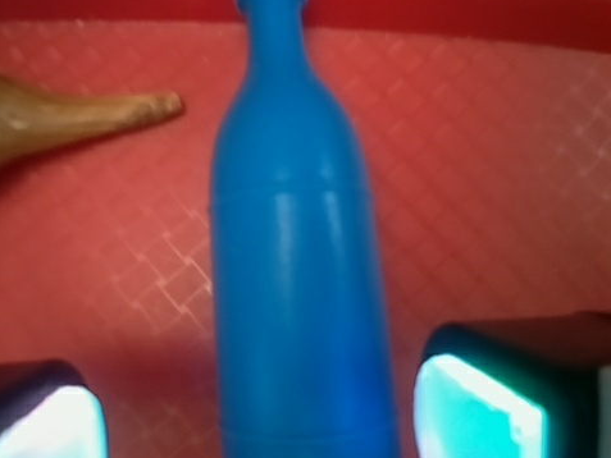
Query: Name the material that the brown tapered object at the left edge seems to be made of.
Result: Wood
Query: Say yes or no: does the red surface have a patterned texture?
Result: Yes, it does
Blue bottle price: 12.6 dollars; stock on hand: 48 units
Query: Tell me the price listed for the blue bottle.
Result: 12.6 dollars
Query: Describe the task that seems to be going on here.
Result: The gripper seems to be getting ready to grasp the blue bottle.
Query: Would pixel x=305, y=12 be farther from the viewpoint than pixel x=301, y=192?
Result: Yes.
Query: Please tell me the depth of the blue bottle @ x=299, y=274 as seen from the camera.
Result: Around 8.1cm.
